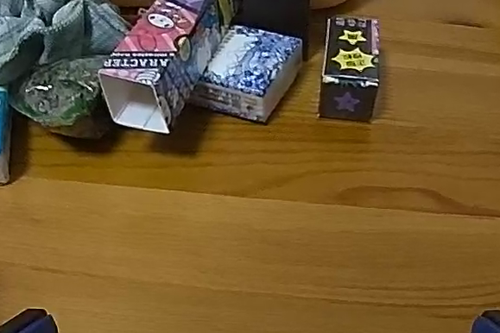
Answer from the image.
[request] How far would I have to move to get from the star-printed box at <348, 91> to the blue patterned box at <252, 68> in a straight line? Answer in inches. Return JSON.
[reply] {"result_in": 1.6}
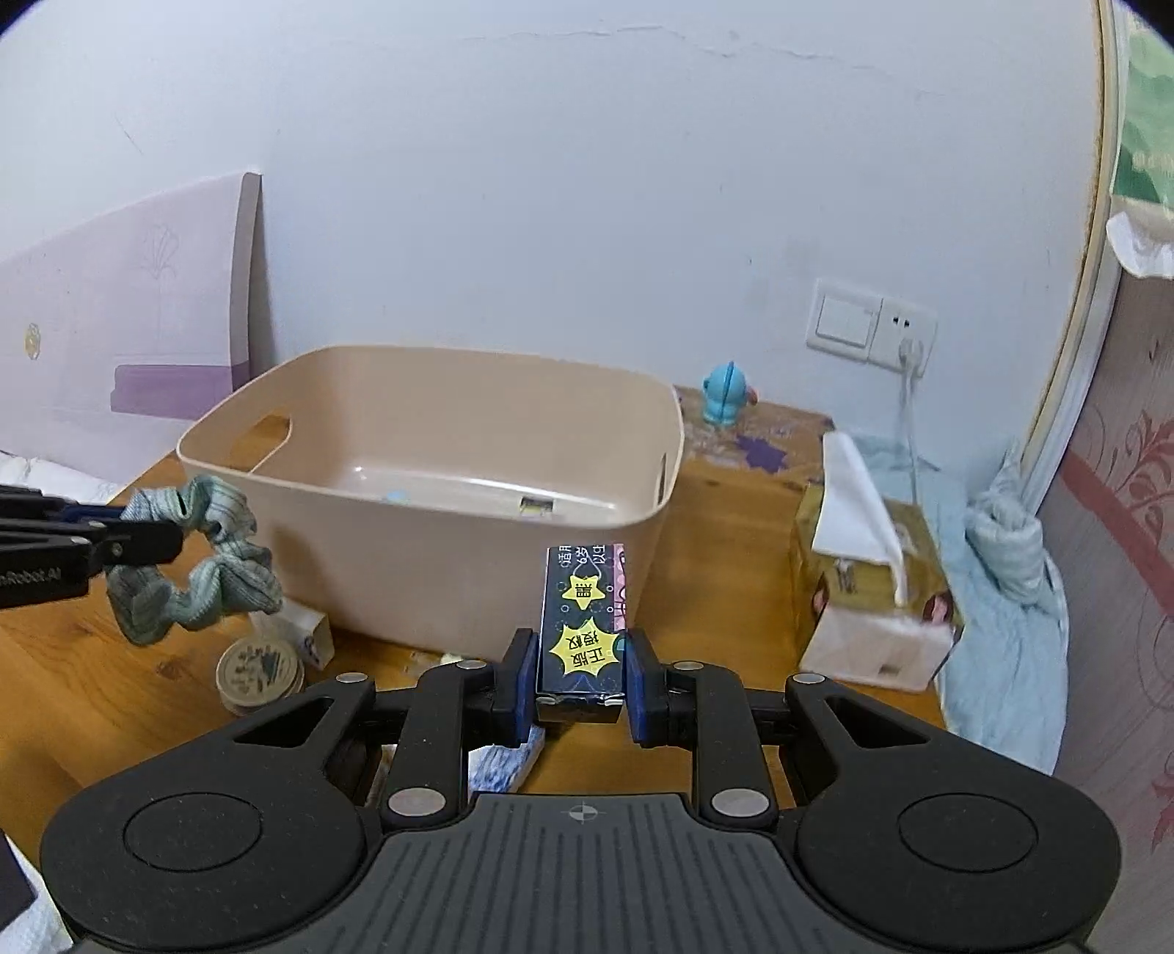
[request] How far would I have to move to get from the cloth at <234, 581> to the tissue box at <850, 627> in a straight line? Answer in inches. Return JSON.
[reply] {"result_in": 12.4}
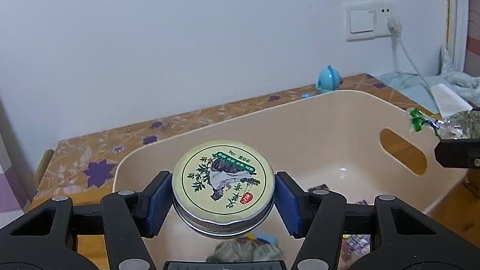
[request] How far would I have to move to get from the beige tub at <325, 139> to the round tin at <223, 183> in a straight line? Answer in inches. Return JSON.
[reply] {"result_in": 10.0}
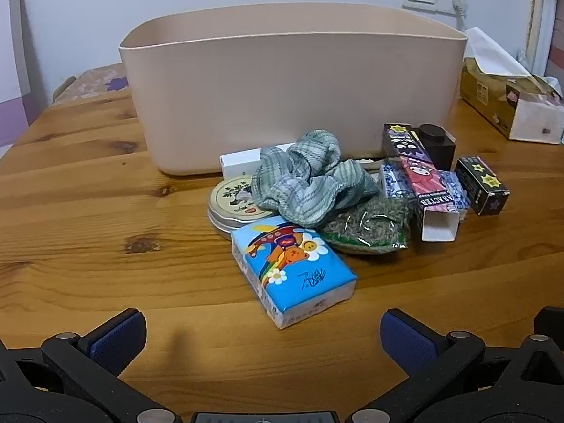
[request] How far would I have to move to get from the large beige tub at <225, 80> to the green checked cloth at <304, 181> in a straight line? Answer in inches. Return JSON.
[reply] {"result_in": 3.4}
